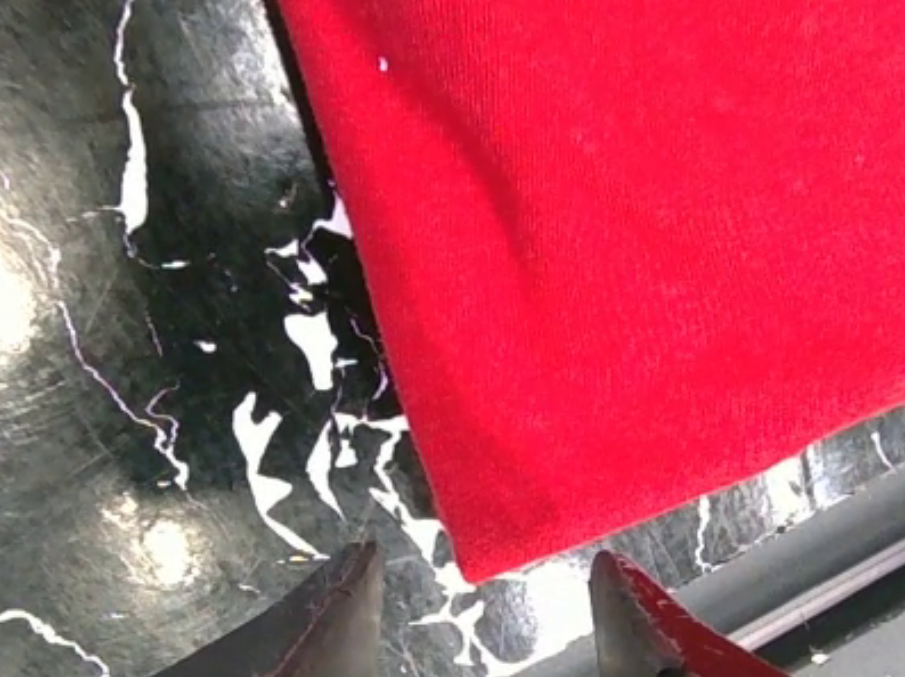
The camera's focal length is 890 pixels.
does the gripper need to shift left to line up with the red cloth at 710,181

No.

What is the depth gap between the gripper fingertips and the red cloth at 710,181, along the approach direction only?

Approximately 4.4 centimetres.

